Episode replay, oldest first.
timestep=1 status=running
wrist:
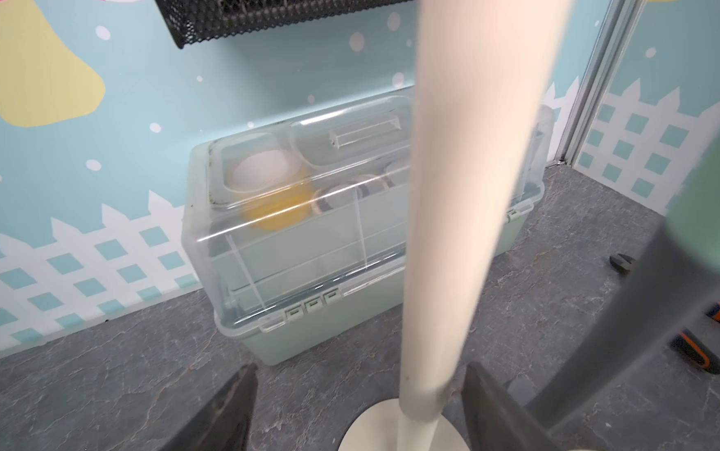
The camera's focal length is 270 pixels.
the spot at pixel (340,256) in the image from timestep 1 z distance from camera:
11.1 inches
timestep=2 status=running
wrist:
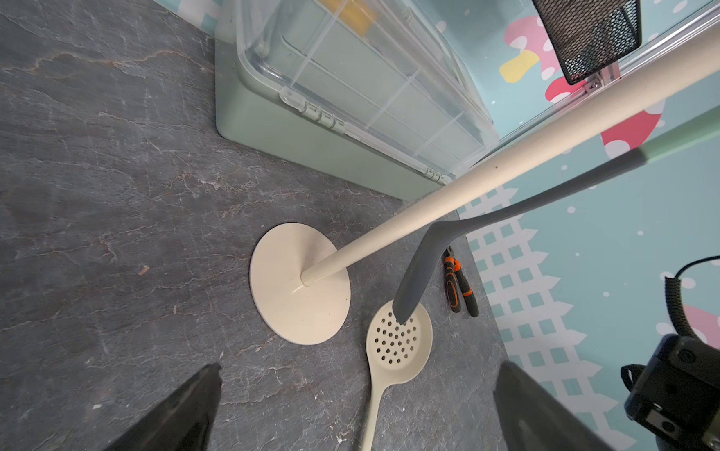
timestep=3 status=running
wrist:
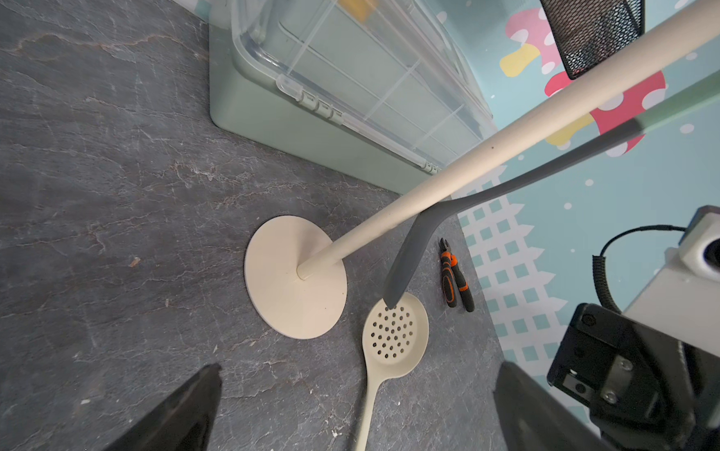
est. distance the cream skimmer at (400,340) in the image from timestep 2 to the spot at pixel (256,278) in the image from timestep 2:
8.2 inches
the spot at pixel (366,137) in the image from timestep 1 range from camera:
12.1 inches
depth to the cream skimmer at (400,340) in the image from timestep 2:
14.8 inches
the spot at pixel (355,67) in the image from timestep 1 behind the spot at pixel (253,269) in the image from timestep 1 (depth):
6.1 inches
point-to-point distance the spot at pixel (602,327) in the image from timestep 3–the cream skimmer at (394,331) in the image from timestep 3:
8.9 inches
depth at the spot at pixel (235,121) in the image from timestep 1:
15.0 inches
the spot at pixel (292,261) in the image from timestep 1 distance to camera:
10.2 inches
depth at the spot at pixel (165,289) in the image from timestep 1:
18.8 inches
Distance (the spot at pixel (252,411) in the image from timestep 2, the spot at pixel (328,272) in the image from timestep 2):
5.2 inches
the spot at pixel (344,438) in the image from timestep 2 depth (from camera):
11.3 inches
